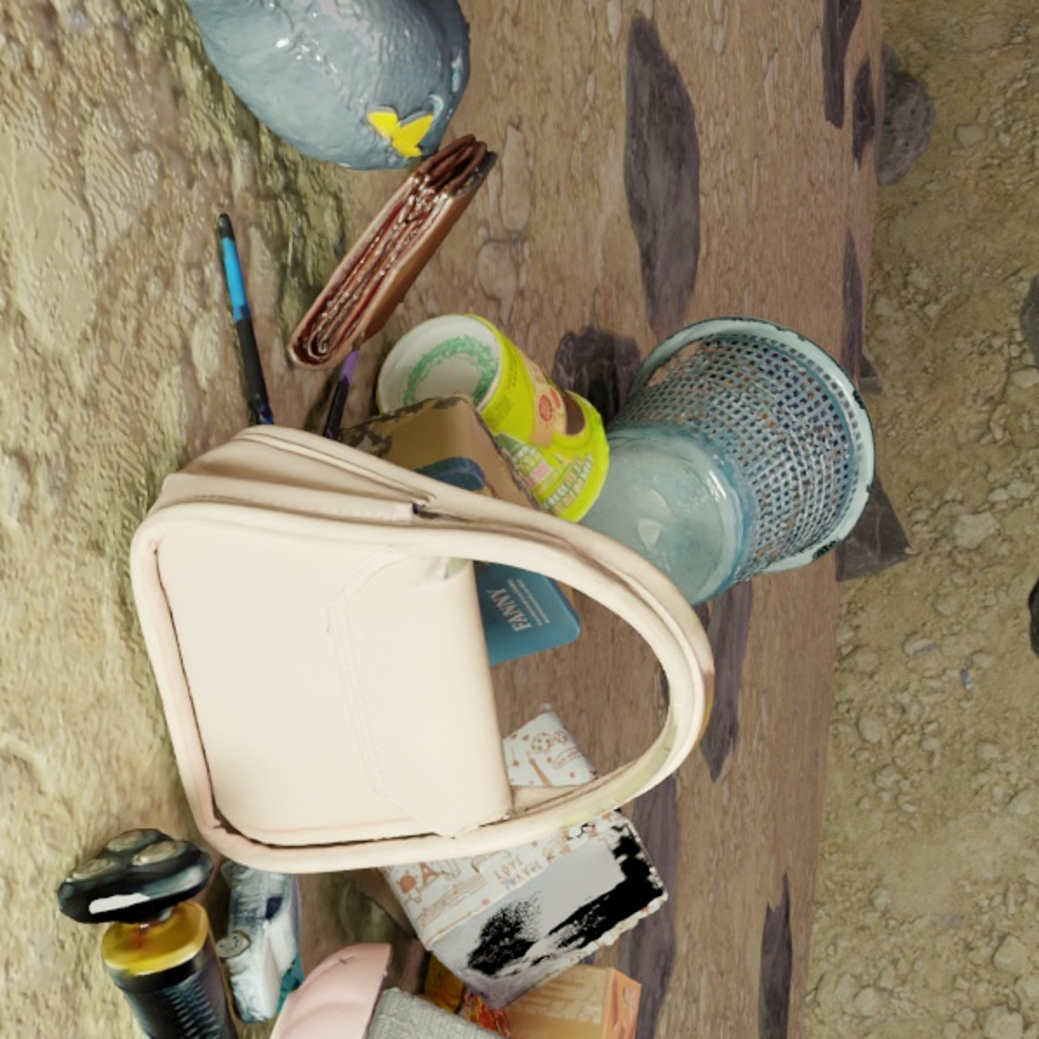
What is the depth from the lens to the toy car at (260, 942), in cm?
73.9
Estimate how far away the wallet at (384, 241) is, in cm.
80.5
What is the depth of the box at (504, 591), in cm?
87.4
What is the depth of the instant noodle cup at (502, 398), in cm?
92.6
